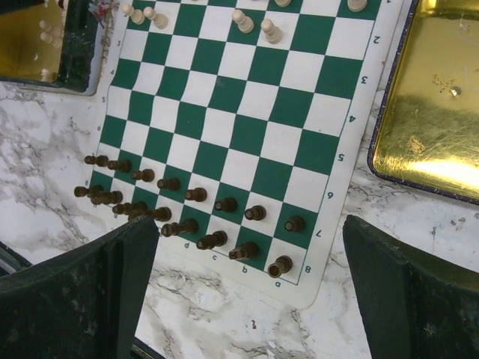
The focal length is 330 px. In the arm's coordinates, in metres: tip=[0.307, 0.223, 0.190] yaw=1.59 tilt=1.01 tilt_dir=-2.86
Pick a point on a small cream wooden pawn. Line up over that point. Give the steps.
Small cream wooden pawn: pixel (158, 18)
Spot straight below the gripper: (324, 214)
Gap right in the picture ≈ -0.184 m
Gap up in the picture ≈ 0.229 m
Picture right, in the arm's axes = (cos(yaw), sin(yaw)) = (cos(1.59), sin(1.59)) = (-0.019, 1.000)
Picture up, in the arm's axes = (-sin(yaw), cos(yaw)) = (-1.000, -0.019)
Move = gap right * picture right + gap up * picture up = -0.184 * (-0.019, 1.000) + 0.229 * (-1.000, -0.019) = (-0.226, -0.188) m
Target = tip + move = (0.307, 0.223) + (-0.226, -0.188) = (0.081, 0.035) m
Length of the move = sqrt((-0.226)^2 + (-0.188)^2) = 0.294 m
Lined up already (within 0.02 m)? 0.294 >= 0.02, so no
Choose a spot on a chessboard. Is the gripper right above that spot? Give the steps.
Chessboard: pixel (239, 105)
Spot straight below the gripper: (324, 214)
Gap right in the picture ≈ -0.086 m
Gap up in the picture ≈ 0.116 m
Picture right, in the arm's axes = (cos(yaw), sin(yaw)) = (cos(1.59), sin(1.59)) = (-0.019, 1.000)
Picture up, in the arm's axes = (-sin(yaw), cos(yaw)) = (-1.000, -0.019)
Move = gap right * picture right + gap up * picture up = -0.086 * (-0.019, 1.000) + 0.116 * (-1.000, -0.019) = (-0.114, -0.088) m
Target = tip + move = (0.307, 0.223) + (-0.114, -0.088) = (0.193, 0.135) m
Length of the move = sqrt((-0.114)^2 + (-0.088)^2) = 0.144 m
Lined up (within 0.02 m)? 0.144 >= 0.02, so no
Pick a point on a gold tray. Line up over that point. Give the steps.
Gold tray: pixel (473, 142)
Spot straight below the gripper: (324, 214)
Gap right in the picture ≈ 0.124 m
Gap up in the picture ≈ 0.059 m
Picture right, in the arm's axes = (cos(yaw), sin(yaw)) = (cos(1.59), sin(1.59)) = (-0.019, 1.000)
Picture up, in the arm's axes = (-sin(yaw), cos(yaw)) = (-1.000, -0.019)
Move = gap right * picture right + gap up * picture up = 0.124 * (-0.019, 1.000) + 0.059 * (-1.000, -0.019) = (-0.061, 0.123) m
Target = tip + move = (0.307, 0.223) + (-0.061, 0.123) = (0.246, 0.346) m
Length of the move = sqrt((-0.061)^2 + 0.123^2) = 0.137 m
Lined up already (within 0.02 m)? 0.137 >= 0.02, so no
